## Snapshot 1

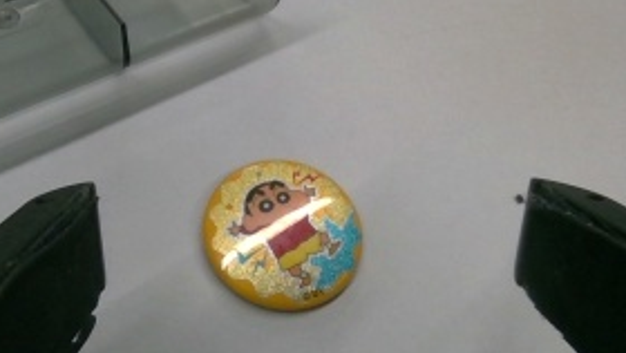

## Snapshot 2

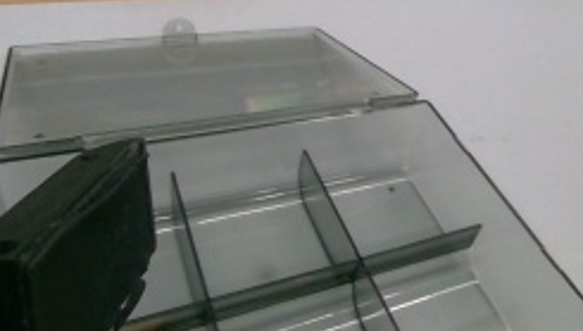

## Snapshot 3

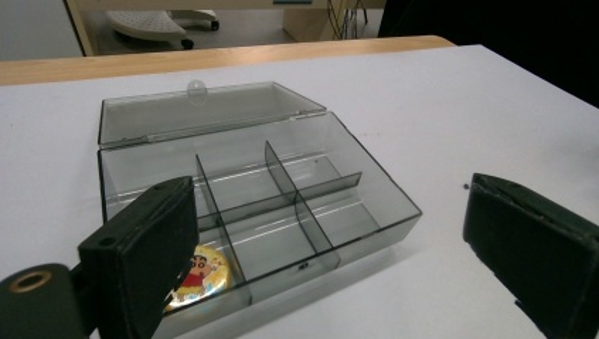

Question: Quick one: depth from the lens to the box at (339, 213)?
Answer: Roughly 24.7 cm

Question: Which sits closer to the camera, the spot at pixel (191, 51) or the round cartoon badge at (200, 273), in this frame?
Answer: The round cartoon badge at (200, 273)

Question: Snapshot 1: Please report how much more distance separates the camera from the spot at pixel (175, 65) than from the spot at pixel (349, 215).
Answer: Roughly 2.4 cm

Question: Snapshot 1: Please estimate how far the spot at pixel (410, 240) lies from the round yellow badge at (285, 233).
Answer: Roughly 3.9 cm

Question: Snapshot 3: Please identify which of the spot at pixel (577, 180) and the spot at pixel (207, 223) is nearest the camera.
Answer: The spot at pixel (207, 223)

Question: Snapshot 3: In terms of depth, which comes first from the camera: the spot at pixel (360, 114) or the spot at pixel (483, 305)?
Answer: The spot at pixel (483, 305)

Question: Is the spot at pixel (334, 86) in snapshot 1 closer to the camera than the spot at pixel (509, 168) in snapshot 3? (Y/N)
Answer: Y

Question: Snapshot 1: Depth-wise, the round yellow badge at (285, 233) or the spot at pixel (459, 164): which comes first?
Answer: The round yellow badge at (285, 233)

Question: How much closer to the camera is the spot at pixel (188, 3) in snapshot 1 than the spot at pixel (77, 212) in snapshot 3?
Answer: 7.1 cm

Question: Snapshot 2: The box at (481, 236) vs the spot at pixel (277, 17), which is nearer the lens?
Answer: The box at (481, 236)

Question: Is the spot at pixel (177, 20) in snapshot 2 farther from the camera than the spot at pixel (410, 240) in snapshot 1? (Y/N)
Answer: Y

